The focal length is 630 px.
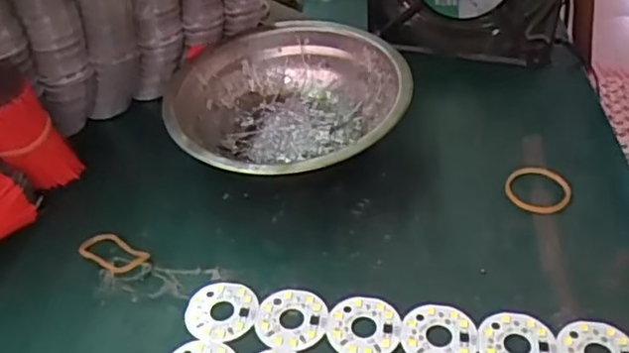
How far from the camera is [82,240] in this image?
0.306m

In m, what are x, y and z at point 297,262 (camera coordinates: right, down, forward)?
(-0.008, 0.039, 0.288)

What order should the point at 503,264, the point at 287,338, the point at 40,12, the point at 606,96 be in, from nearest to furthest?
the point at 287,338 → the point at 503,264 → the point at 40,12 → the point at 606,96

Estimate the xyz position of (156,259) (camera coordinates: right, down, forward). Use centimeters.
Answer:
(-7.5, 3.9, 29.6)

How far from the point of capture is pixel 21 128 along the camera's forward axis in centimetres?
30.4

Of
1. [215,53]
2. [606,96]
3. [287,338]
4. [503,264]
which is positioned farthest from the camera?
[606,96]

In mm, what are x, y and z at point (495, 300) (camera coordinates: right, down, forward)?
(78, 53, 269)

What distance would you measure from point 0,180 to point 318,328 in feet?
0.558

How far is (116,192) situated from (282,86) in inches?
4.63

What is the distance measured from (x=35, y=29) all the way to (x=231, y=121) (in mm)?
115

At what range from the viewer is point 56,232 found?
31.4 centimetres

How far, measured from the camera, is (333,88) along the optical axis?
1.231ft

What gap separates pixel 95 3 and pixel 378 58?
157 millimetres

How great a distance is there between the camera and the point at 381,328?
25.9 centimetres

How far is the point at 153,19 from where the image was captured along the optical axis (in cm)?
37.0

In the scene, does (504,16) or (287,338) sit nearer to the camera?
(287,338)

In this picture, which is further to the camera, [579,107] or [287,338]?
[579,107]

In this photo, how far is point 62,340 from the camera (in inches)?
10.48

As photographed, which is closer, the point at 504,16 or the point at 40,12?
the point at 40,12

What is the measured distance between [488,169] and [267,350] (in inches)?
6.21

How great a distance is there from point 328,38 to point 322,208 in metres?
0.111

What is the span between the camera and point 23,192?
31.0 centimetres

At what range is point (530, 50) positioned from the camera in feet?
1.301
